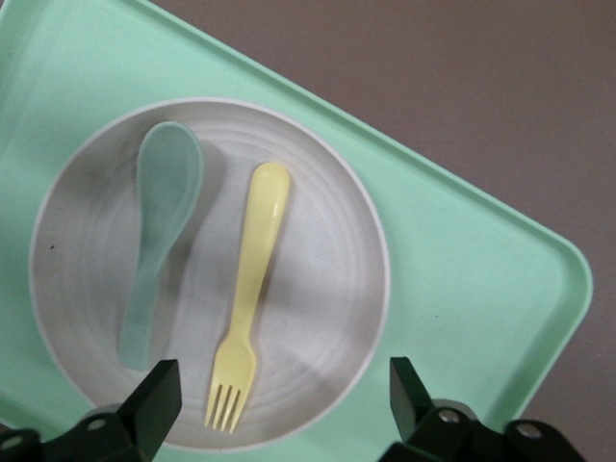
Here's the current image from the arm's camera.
Query: State the lateral offset of the pale green tray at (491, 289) with respect to the gripper tips. Use metres.
Result: 0.122 right
Query: Quick check: fingertips to the grey-green spoon, along the approach axis, how far in metres?
Result: 0.053
Query: In the picture from the camera on the wrist, what's the up/down difference between the grey-green spoon and the gripper's direction line in metres?
Result: 0.094 up
Query: Where does the grey-green spoon sit, left or right, with respect to the gripper?
Result: left
Query: Suppose you drive the end effector forward by 0.03 m. Would you still come up short of the fork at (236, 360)? Reply YES or NO.
Result: YES
